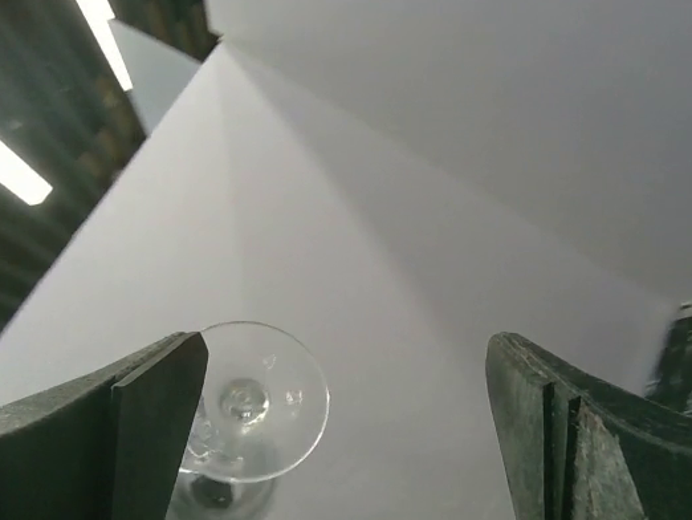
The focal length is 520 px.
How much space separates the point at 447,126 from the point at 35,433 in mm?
824

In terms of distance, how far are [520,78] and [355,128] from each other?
1.100 feet

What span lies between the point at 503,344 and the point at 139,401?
0.282 ft

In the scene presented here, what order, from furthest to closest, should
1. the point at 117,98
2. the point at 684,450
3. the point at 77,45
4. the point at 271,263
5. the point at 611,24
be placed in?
the point at 117,98
the point at 77,45
the point at 271,263
the point at 611,24
the point at 684,450

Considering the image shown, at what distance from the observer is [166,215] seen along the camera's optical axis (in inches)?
34.06

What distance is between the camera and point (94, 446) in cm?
8.9

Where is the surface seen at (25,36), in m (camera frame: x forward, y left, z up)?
(2.032, 1.199, 0.836)

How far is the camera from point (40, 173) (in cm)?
246.3

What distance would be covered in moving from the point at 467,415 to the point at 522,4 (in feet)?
1.94

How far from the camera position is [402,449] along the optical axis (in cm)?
80.9

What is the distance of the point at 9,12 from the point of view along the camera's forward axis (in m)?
1.92

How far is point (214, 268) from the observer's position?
851 mm

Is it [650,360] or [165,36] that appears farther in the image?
[165,36]

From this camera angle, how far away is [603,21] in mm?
540

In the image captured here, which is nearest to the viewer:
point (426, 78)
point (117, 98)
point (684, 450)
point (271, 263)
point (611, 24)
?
point (684, 450)

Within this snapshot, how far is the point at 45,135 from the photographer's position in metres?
2.37

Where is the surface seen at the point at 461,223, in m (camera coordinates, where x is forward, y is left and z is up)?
(0.910, -0.204, 0.063)

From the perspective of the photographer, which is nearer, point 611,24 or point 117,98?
point 611,24

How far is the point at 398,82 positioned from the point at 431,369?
0.46m

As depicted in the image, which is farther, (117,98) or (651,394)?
(117,98)

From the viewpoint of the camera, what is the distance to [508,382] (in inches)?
4.95

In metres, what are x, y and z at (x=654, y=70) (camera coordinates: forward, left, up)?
(0.552, -0.333, 0.204)

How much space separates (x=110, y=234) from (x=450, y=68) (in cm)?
58.0
